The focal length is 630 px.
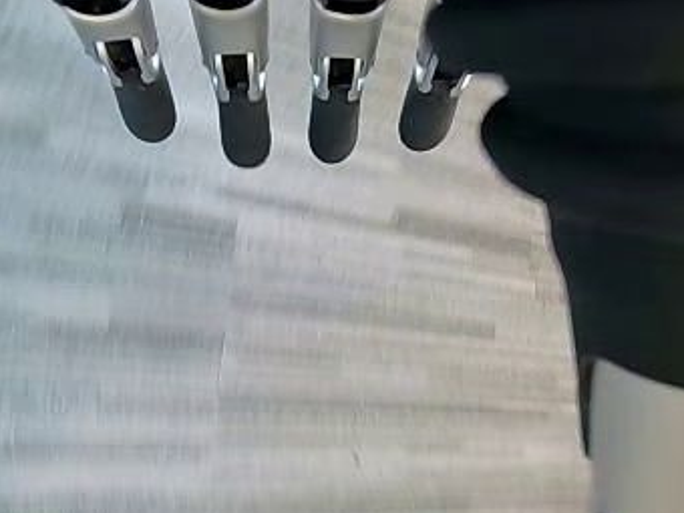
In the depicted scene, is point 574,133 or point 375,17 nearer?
point 574,133

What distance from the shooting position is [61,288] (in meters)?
0.553

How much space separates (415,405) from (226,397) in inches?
9.46

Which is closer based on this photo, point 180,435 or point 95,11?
point 95,11

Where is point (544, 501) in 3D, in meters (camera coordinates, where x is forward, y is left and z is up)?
(0.857, -0.278, -0.339)

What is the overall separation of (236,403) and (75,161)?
276mm

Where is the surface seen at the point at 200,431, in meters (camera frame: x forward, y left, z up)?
(0.614, 0.141, -0.174)

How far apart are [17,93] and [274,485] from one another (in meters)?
0.446

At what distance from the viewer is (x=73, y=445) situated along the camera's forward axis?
0.556 m

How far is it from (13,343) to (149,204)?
17.0 cm

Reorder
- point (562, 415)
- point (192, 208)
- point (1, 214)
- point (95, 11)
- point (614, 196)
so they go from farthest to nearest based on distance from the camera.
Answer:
1. point (562, 415)
2. point (192, 208)
3. point (1, 214)
4. point (95, 11)
5. point (614, 196)

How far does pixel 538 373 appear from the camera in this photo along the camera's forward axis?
85.7 centimetres

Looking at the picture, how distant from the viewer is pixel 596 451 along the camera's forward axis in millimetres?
88

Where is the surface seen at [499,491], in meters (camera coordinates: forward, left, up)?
(0.817, -0.207, -0.310)

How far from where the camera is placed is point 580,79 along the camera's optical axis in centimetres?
5.8

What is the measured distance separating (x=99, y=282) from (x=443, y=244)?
404 mm

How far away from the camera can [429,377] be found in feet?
2.492

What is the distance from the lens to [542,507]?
0.855m

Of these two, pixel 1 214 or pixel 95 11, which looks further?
pixel 1 214

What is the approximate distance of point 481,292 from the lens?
0.806m

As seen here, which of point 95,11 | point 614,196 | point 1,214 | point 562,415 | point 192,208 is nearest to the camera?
point 614,196

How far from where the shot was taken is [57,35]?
0.554 m

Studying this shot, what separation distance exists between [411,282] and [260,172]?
0.226 metres
